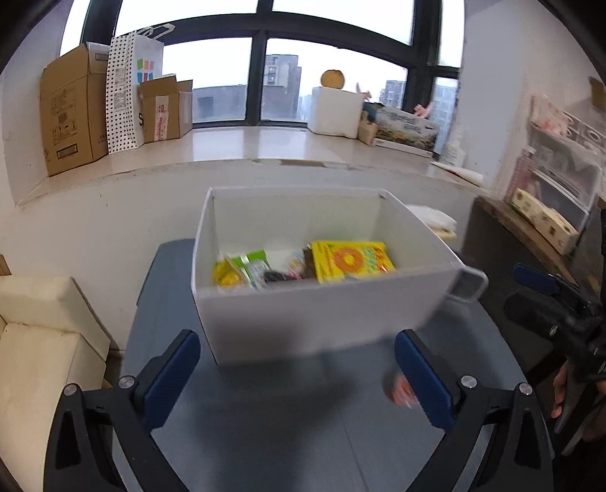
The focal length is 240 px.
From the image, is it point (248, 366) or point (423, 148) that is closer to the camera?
point (248, 366)

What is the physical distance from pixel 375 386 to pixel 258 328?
5.96 inches

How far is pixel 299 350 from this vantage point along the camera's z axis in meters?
0.238

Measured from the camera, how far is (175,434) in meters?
0.148

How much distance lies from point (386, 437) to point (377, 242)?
298mm

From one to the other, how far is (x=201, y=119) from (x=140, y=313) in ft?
2.755

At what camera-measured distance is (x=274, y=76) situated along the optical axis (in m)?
0.775

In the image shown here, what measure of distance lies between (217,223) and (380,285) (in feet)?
0.847

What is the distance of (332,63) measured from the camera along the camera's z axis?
77.7 cm

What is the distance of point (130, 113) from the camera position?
1.525ft

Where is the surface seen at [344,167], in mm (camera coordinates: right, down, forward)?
(85, -164, 469)

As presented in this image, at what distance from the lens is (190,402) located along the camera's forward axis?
7.17 inches

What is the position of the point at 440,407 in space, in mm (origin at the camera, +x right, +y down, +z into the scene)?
(49, 55, 57)

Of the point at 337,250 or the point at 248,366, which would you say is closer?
the point at 248,366

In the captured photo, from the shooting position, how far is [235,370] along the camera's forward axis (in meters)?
0.224

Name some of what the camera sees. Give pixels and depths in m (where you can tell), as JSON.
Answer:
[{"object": "white open bin", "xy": [303, 320], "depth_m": 0.202}, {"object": "dotted paper bag", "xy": [127, 93]}, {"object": "grey table", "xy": [265, 427], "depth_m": 0.176}, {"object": "yellow snack packet", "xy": [351, 260], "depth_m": 0.354}, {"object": "red round snack", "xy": [399, 391], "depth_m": 0.207}, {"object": "green-and-white packet", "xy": [255, 266], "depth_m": 0.337}]

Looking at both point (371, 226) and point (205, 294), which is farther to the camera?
point (371, 226)

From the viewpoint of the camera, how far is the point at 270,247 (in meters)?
0.393
